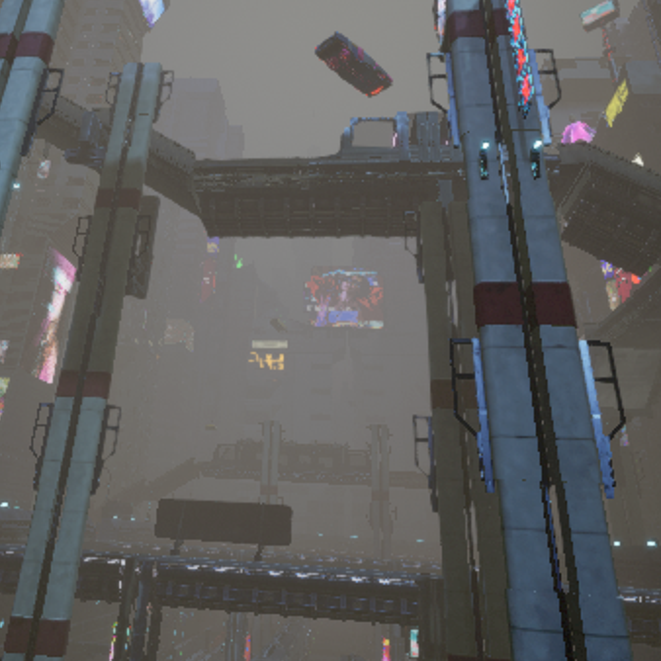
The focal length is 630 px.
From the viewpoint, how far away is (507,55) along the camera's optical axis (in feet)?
58.8

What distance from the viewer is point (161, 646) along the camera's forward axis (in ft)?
245

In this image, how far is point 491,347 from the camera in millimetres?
15488

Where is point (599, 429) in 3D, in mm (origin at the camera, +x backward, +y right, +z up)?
(-15232, 5865, -1949)

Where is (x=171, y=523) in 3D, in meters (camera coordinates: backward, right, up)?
(-37.56, -9.28, -10.50)

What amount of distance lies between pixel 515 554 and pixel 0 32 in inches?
842

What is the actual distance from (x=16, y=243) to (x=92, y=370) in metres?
48.6

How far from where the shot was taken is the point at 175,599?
103ft

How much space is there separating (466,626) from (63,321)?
63104 mm

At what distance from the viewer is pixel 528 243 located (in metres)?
16.2

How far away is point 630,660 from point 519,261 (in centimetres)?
844

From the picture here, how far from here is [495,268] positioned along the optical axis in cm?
1604

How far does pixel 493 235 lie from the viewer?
53.5 feet

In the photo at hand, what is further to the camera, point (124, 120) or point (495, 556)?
point (124, 120)

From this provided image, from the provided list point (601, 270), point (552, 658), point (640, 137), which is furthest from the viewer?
point (601, 270)

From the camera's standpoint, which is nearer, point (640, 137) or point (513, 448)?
point (513, 448)

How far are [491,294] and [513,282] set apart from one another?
2.03ft

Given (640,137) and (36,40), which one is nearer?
(36,40)

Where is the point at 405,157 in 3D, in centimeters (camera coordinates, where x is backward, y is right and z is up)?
(-3026, 365, 873)

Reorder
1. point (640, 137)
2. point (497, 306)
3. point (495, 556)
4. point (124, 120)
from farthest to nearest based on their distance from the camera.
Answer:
point (640, 137) → point (124, 120) → point (495, 556) → point (497, 306)

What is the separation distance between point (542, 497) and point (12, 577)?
27122 mm

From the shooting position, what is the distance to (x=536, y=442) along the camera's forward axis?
48.8 feet

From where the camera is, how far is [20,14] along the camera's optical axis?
19319mm
